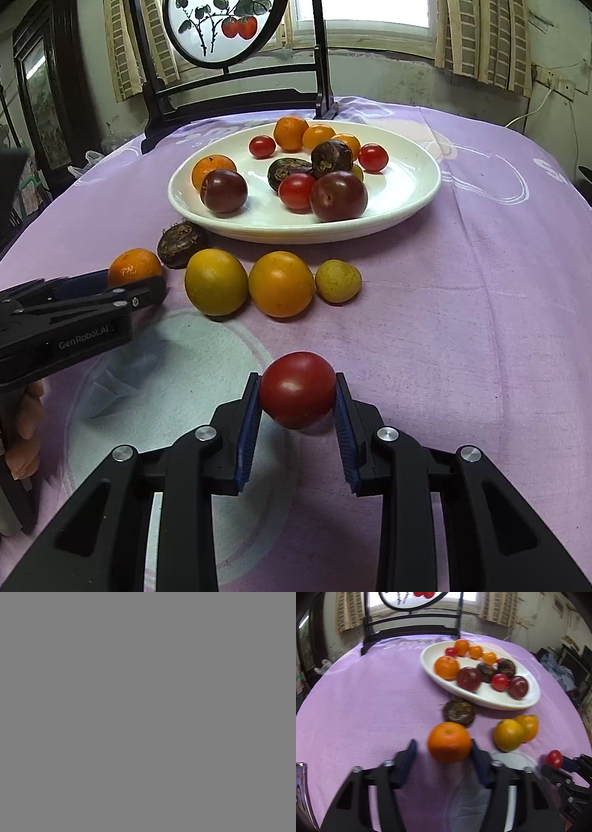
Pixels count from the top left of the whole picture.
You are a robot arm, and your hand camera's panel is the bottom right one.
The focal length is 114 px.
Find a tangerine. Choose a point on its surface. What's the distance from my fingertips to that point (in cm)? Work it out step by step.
Where the fingertips would meet: at (441, 743), depth ≈ 13.1 cm
Tangerine: at (449, 742), depth ≈ 9.1 cm
Ahead = object depth - fingertip depth = 9.1 - 13.1 = -4.0 cm
Right of the fingertips ≈ 0.6 cm
Down from the fingertips ≈ -1.1 cm
Straight-line distance = √(ahead² + right² + down²) = √((-4.0)² + 0.6² + (-1.1)²) = 4.2 cm
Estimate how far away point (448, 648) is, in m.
0.23
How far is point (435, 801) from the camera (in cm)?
8.7
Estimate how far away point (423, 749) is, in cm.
12.1
